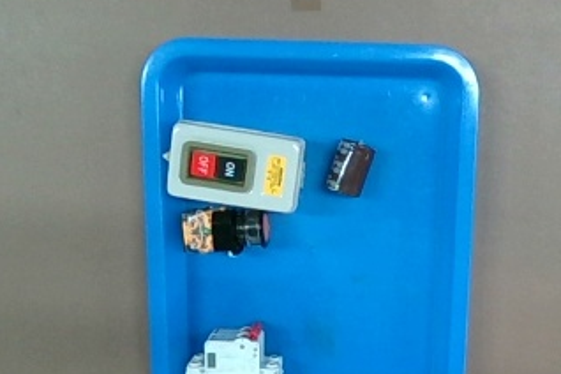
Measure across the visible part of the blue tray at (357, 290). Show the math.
Real size ≈ 26.1 cm
Opposite edges: (147, 238), (470, 245)
Apparent size = √((470 - 147)² + (245 - 238)²) = 323 px
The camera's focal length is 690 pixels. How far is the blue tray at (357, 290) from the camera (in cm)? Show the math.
Depth = focal length · real size / apparent size = 690 · 26.1 / 323 = 55.8 cm
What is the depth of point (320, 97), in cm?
56.0
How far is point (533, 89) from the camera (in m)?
0.56
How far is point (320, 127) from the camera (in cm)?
56.4
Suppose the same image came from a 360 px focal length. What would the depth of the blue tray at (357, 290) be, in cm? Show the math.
Depth = focal length · real size / apparent size = 360 · 26.1 / 323 = 29.1 cm
